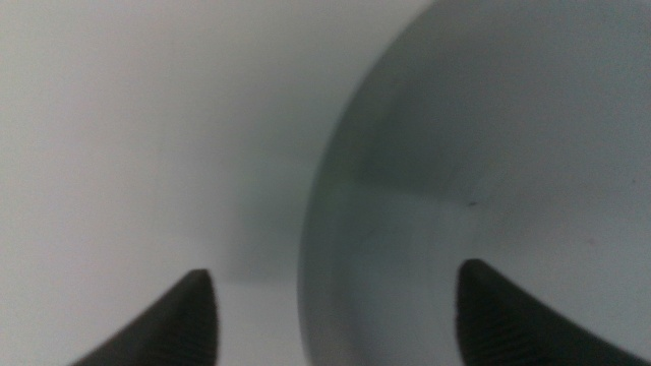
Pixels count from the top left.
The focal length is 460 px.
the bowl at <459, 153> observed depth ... 151 millimetres
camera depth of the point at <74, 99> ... 134 millimetres
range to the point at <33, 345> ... 133 millimetres
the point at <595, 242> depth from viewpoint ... 159 millimetres
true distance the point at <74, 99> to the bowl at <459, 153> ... 118 millimetres
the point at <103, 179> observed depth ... 136 millimetres
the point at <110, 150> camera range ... 136 millimetres
